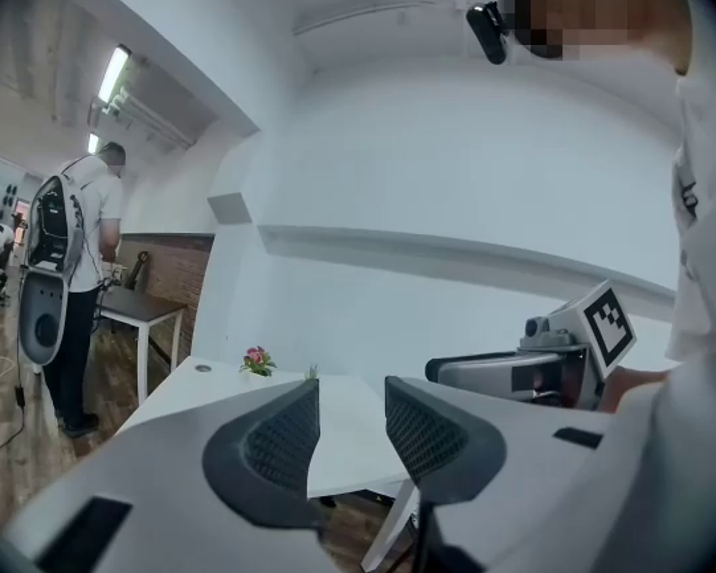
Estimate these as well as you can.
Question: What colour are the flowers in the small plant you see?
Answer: Pinkish red

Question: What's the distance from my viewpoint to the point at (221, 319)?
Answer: 43.8 in

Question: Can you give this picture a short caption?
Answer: Grippers over a white table

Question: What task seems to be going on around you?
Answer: Someone seems to be using hand-held grippers at a nearly empty white table, but the exact task isn't clear.

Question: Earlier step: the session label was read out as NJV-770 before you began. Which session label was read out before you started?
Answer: NJV-770

